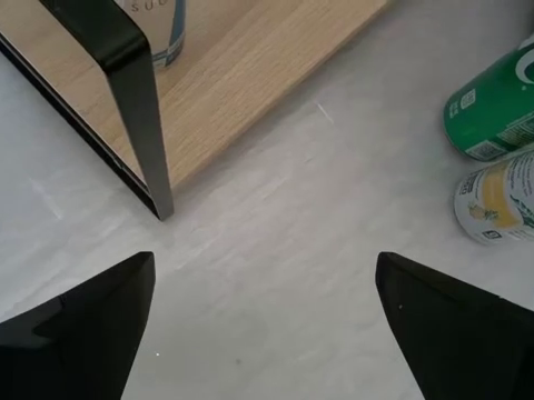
> If the wooden board at (260, 42) were slid to the green soda can at (514, 110), which way would it move in the image, down or up?
down
> Seen in this image, does the green soda can at (514, 110) lie right or left of the gripper?
right
> Is the wooden board at (260, 42) to the left or right of the green soda can at (514, 110) in the image?
left
